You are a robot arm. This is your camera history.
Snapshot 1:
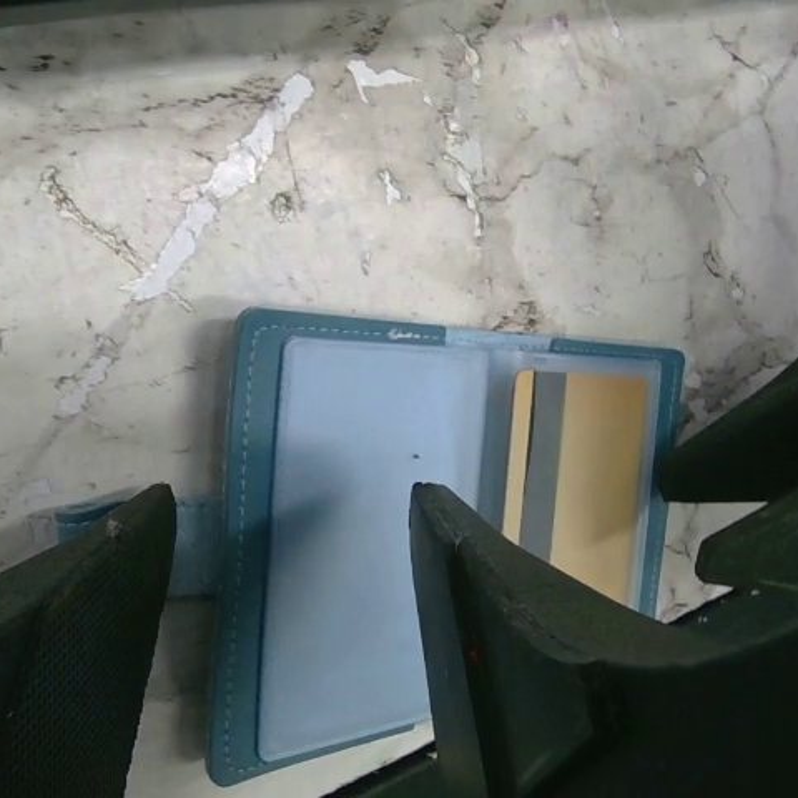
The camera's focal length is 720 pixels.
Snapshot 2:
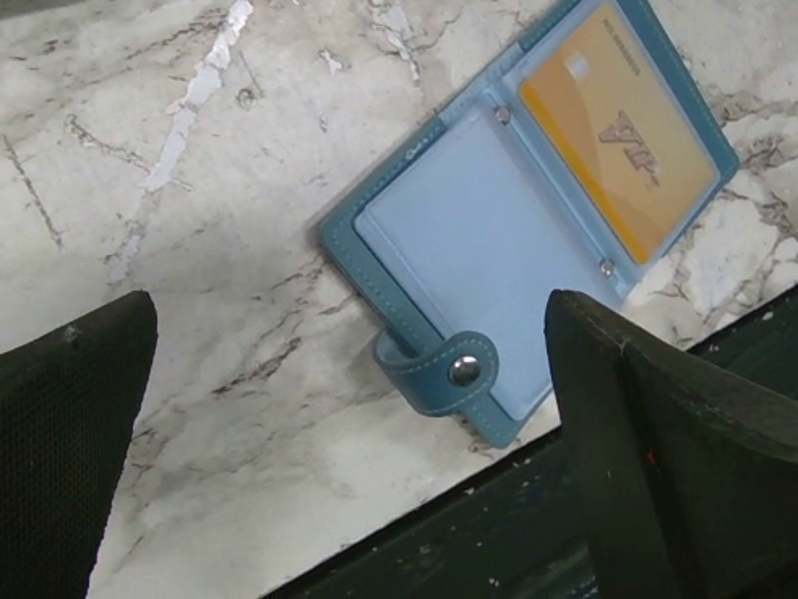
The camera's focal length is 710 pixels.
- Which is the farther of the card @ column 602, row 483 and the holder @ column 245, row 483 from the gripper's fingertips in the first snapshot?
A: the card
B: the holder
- A
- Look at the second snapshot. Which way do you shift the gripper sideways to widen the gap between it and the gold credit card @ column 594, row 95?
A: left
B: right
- A
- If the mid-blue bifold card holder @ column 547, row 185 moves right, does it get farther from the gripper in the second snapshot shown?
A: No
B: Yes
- B
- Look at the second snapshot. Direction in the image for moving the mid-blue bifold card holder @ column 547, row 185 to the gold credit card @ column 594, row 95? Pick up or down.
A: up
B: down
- A
